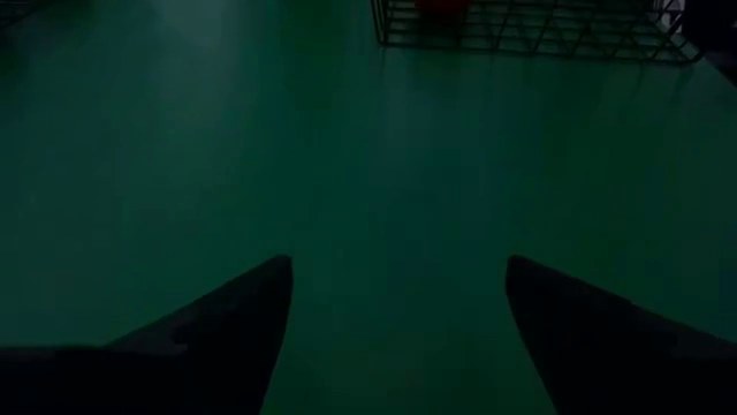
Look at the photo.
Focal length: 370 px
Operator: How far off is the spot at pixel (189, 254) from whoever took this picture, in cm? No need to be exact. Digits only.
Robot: 16
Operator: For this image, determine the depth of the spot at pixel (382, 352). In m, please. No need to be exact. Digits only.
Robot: 0.13
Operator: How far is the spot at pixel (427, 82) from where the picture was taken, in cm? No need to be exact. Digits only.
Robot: 26
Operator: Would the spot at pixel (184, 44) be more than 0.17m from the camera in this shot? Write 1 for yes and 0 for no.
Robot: 1
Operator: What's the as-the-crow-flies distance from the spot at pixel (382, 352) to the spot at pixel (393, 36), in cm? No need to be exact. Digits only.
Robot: 27
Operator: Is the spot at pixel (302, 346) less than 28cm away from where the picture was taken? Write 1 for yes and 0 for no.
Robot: 1
